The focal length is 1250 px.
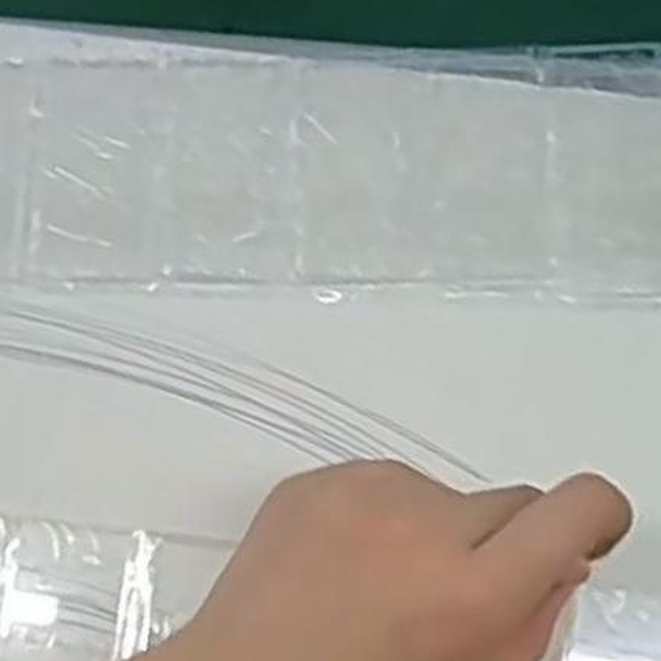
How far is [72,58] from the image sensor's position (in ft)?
1.47

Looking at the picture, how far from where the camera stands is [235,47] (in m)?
0.46

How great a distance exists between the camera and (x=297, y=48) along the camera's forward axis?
1.490 ft

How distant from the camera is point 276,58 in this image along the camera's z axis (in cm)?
45.2

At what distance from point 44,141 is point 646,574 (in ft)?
0.82

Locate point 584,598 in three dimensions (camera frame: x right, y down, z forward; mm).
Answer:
(80, 85, 396)

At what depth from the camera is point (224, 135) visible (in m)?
0.44

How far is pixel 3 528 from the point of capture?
0.40 m

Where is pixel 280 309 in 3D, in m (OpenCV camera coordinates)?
(-0.017, -0.007, 0.423)

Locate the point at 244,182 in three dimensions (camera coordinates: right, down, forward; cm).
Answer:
(-3.0, -5.1, 43.5)

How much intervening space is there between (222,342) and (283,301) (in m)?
0.03

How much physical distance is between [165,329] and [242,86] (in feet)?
0.31

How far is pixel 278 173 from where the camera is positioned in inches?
17.19

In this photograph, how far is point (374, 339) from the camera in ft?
1.39

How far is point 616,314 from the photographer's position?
16.77 inches
